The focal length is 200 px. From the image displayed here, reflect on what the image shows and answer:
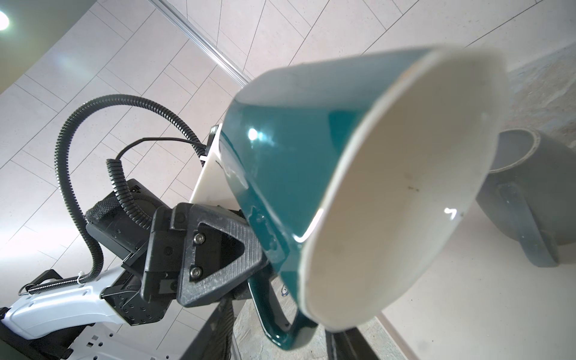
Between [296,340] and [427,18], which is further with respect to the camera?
[427,18]

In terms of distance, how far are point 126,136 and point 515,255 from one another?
36.55 inches

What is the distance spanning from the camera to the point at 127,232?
0.209 meters

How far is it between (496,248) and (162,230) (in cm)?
36.1

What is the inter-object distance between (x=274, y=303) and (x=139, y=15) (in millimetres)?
984

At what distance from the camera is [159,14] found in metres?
0.716

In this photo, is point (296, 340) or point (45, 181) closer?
point (296, 340)

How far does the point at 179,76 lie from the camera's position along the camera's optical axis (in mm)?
739

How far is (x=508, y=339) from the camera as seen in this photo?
195mm

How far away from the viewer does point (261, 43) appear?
63.7 centimetres

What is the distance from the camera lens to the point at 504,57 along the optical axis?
14.64 inches

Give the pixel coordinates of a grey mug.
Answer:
[529, 193]

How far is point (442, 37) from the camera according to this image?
0.395 m

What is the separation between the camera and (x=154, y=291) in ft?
0.471

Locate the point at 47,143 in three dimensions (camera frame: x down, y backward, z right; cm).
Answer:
(-14.5, -60.5, -68.8)

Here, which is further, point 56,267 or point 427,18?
point 56,267

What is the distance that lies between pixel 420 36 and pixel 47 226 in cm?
106.0

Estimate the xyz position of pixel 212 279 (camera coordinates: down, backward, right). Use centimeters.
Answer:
(5.0, -12.8, -4.1)
